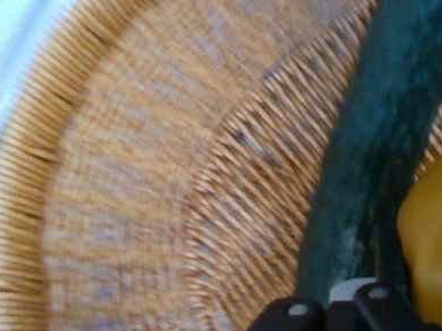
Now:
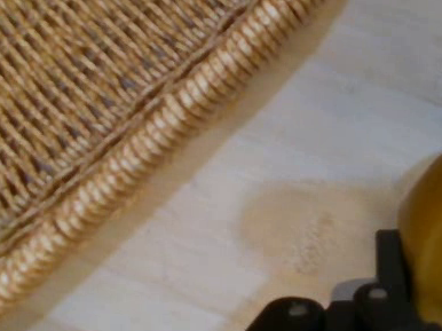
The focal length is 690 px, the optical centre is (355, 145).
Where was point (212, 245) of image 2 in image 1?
out of view
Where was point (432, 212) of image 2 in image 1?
moved
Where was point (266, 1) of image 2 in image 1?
out of view
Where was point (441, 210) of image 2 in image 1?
moved
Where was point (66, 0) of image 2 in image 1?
out of view
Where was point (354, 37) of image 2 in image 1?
out of view
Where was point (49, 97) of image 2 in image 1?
out of view
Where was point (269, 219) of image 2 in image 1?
out of view
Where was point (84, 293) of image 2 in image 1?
out of view
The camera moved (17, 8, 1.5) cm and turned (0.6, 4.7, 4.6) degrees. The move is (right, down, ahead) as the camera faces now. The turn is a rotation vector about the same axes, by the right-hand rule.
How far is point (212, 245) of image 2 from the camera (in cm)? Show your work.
Match in image 1: out of view, so can't triangulate
Depth ~ 26.0 cm
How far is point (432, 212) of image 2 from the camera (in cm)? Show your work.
Match in image 1: it moved, so can't triangulate
Depth ~ 16.7 cm
